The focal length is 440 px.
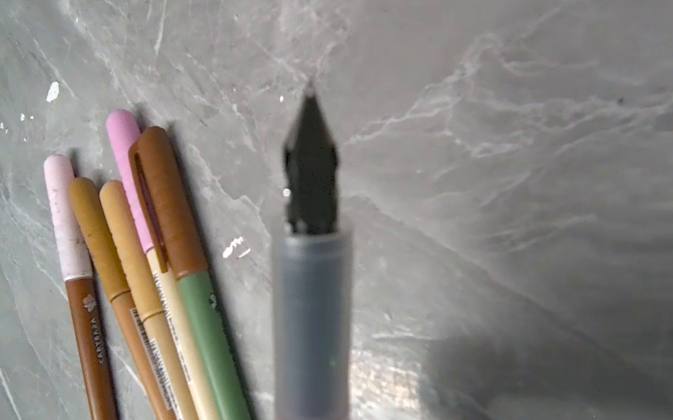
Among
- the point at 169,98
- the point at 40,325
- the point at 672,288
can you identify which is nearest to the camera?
the point at 672,288

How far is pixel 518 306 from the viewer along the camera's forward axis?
110 mm

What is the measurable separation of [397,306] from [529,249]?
0.123 feet

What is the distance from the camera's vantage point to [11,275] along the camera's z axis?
0.252 metres

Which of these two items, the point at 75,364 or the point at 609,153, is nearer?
the point at 609,153

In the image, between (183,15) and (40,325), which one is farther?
(40,325)

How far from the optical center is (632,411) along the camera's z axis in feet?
0.320

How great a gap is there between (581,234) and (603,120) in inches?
0.96

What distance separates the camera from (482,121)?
0.117 meters

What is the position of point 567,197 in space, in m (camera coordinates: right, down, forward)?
(0.053, -0.002, 0.107)

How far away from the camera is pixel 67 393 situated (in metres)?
0.217

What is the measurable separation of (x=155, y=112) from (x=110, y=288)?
7.3cm

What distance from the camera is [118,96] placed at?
197 mm

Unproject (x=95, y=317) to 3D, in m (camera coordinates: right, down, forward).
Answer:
(-0.115, 0.048, 0.196)

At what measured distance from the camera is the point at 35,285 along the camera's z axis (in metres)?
0.236

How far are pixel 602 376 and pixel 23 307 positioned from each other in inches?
11.23

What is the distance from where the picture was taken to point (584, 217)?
0.343 ft
